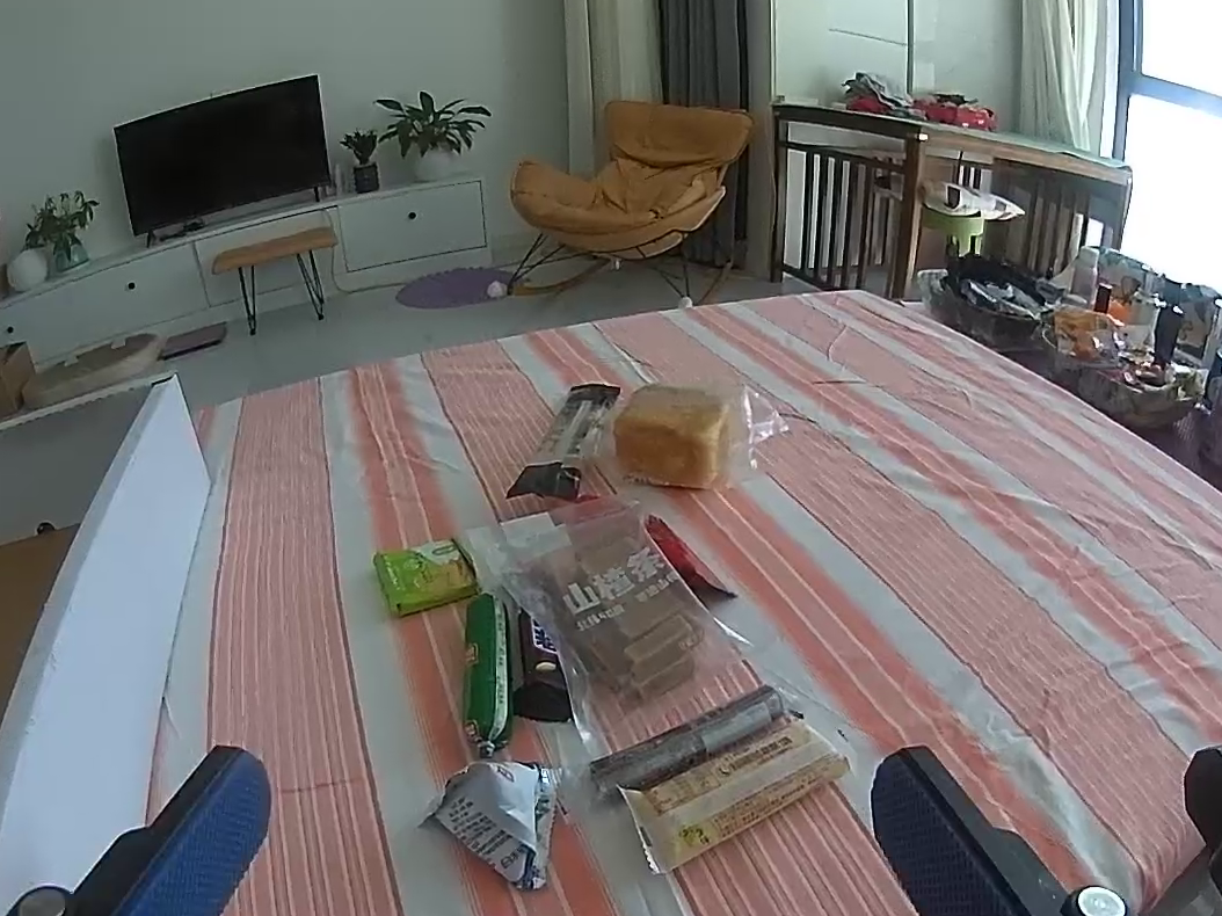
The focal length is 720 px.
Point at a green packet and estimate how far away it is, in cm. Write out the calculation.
Pixel: (417, 578)
Edges: (380, 586), (470, 563)
Apparent span = √((470 - 380)² + (586 - 563)²) = 93 px
Physical span ≈ 5.4 cm
Distance = focal length × physical span / apparent span = 720 × 5.4 / 93 = 41.8 cm
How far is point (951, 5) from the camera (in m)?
2.071
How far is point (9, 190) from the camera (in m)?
2.003
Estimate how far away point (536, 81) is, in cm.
254.0
